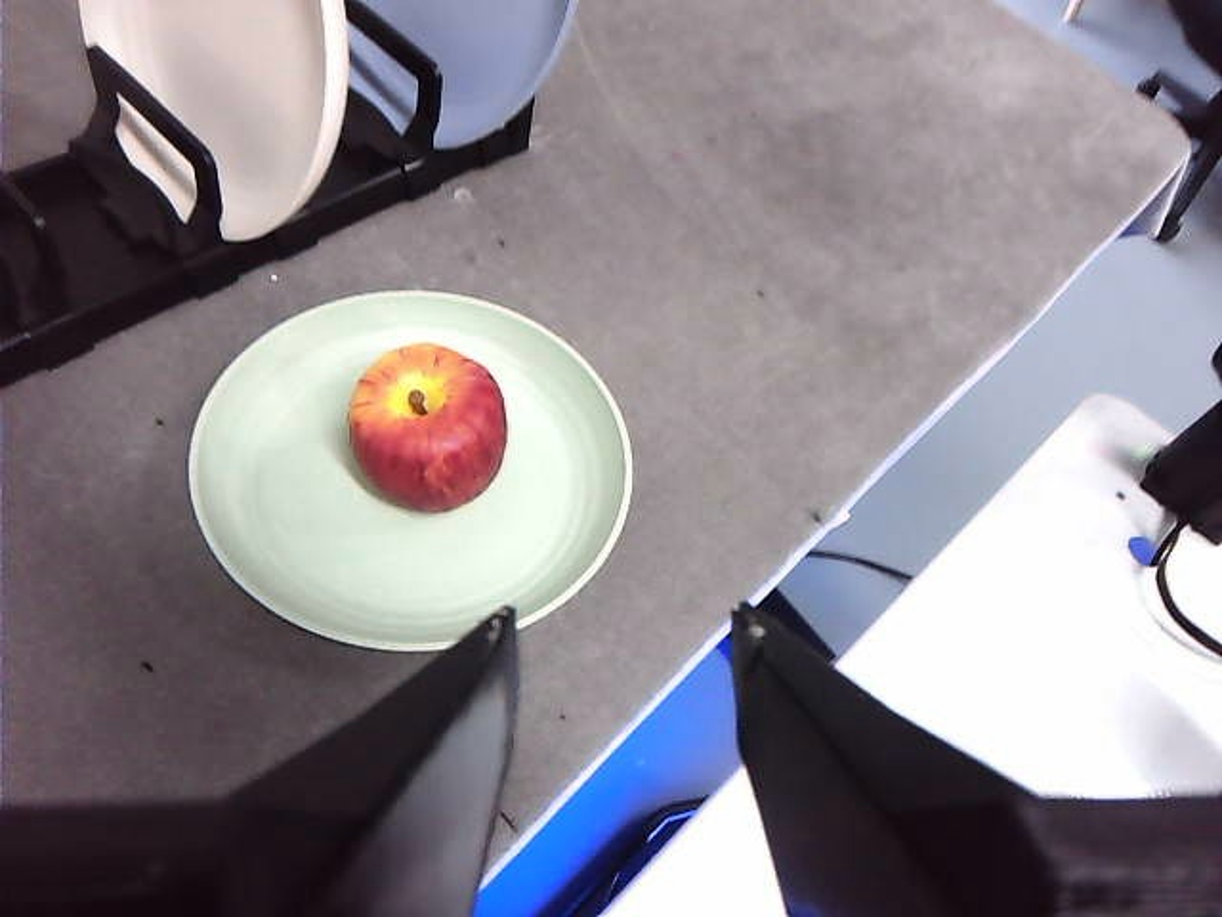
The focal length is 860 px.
Question: For a close-range photo scan at the same distance, which of the plate at column 354, row 568 or the apple would take fewer shots to cover completely?
Answer: the apple

Question: If this photo were flipped vertically, which side would the apple be on, left or right?
Answer: left

Question: If the apple were used as a stand-in for the size of the plate at column 354, row 568, would that overestimate or underestimate the size of the plate at column 354, row 568?
Answer: underestimate

